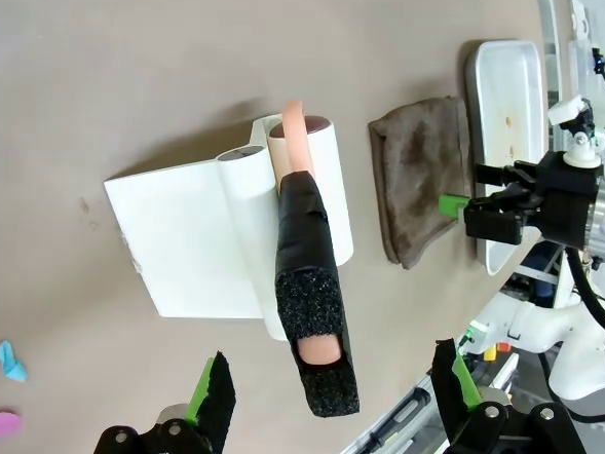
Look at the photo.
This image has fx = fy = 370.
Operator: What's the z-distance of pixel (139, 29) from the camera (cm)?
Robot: The camera sees pixel (139, 29) at a depth of 19.6 cm.
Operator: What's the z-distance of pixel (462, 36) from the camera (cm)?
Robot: The camera sees pixel (462, 36) at a depth of 41.5 cm.
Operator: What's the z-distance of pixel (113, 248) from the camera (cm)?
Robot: The camera sees pixel (113, 248) at a depth of 21.9 cm.
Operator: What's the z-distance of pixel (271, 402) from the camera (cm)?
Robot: The camera sees pixel (271, 402) at a depth of 33.7 cm.
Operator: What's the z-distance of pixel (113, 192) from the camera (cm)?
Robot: The camera sees pixel (113, 192) at a depth of 20.6 cm.
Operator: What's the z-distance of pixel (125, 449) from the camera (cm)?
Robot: The camera sees pixel (125, 449) at a depth of 7.4 cm.
